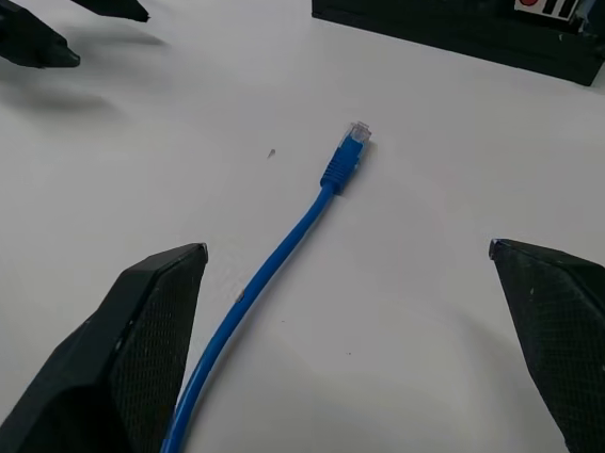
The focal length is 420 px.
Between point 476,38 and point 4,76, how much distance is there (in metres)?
0.290

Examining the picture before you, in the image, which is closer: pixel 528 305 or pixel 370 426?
pixel 528 305

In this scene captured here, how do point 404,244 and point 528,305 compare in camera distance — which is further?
point 404,244

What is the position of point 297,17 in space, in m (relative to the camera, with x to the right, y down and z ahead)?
(-0.004, -0.154, 0.306)

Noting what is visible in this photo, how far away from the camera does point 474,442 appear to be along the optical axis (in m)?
0.110

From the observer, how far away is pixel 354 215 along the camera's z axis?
0.579 ft

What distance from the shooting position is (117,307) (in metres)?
0.068

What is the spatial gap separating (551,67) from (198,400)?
26.0cm

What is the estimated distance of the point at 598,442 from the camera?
0.065 meters

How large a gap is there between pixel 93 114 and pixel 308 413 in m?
0.193

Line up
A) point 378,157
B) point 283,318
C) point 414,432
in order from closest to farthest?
point 414,432, point 283,318, point 378,157

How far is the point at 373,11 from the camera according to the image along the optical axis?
0.279 meters

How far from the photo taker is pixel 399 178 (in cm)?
19.0

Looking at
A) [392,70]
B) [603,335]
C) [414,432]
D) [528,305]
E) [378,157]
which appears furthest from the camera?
[392,70]

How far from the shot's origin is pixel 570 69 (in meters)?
0.240

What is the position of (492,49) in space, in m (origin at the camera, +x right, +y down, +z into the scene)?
(0.118, -0.110, 0.256)

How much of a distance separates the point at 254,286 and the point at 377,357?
0.047 m

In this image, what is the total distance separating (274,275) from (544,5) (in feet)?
0.701

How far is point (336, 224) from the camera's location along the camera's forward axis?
0.173m

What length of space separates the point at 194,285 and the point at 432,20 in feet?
0.804

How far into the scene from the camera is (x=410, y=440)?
116 millimetres

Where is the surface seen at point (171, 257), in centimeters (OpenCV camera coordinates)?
(-2.7, 0.6, 8.8)

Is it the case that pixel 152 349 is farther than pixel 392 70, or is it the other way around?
pixel 392 70
